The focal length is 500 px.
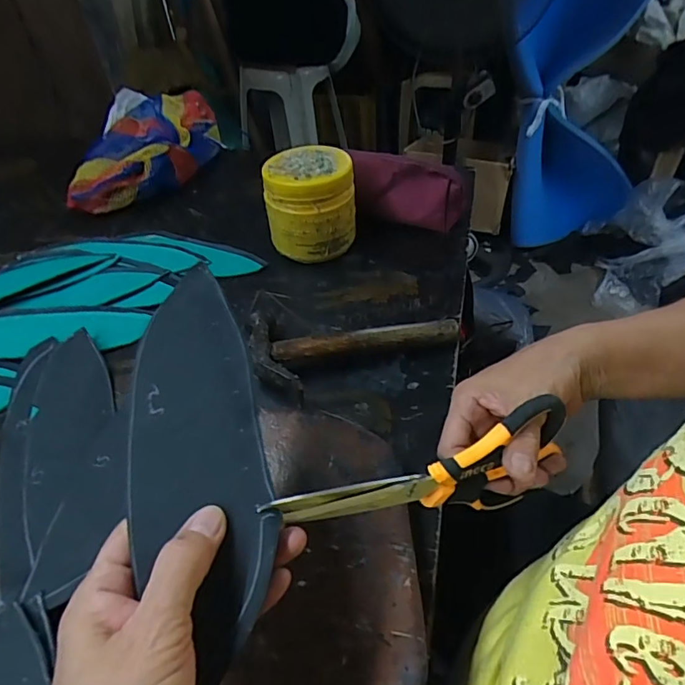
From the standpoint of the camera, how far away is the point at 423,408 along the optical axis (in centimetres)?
41.2

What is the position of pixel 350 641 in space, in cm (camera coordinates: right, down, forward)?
(0.5, 16.7, 28.6)

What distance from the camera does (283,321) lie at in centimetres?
49.9

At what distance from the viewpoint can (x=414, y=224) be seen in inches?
22.90

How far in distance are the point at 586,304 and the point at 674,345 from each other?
1284 mm

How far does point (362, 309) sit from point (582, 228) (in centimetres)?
138.4

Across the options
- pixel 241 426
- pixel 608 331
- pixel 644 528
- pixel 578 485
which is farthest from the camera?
pixel 578 485

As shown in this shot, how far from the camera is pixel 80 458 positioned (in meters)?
0.394

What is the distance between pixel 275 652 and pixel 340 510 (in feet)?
0.313

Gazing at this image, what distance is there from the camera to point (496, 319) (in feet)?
3.838

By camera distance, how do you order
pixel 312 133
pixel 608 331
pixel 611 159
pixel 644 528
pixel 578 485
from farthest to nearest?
pixel 312 133 → pixel 611 159 → pixel 578 485 → pixel 608 331 → pixel 644 528

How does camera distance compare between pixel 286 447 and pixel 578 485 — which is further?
pixel 578 485

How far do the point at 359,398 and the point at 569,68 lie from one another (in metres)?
1.342

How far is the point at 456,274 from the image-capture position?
21.04 inches

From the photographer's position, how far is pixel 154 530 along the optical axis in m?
0.237

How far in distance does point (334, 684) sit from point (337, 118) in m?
2.315

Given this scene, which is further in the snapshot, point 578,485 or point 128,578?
point 578,485

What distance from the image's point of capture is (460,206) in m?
0.562

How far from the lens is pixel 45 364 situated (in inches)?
17.91

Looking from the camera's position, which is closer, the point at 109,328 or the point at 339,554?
the point at 339,554

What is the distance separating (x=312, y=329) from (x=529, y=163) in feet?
4.201

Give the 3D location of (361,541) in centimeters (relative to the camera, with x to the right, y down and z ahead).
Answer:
(1.2, 12.7, 32.3)

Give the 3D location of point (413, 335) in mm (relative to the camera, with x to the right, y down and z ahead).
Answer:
(63, -6, 438)
